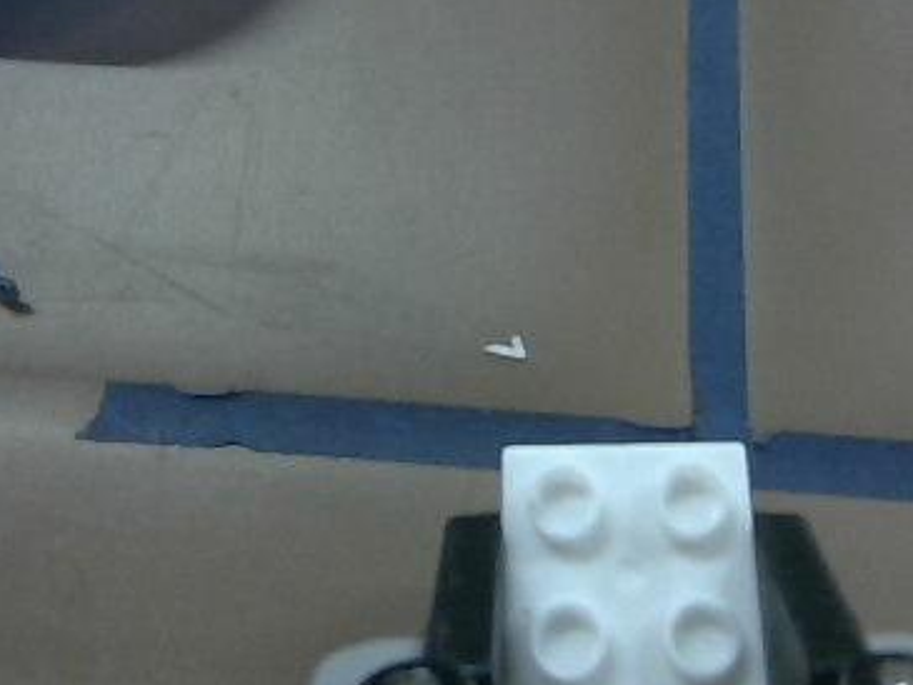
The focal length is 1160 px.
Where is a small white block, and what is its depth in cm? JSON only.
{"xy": [631, 618], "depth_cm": 14.1}
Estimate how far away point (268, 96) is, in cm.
22.1
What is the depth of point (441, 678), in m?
0.114
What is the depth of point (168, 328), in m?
0.200
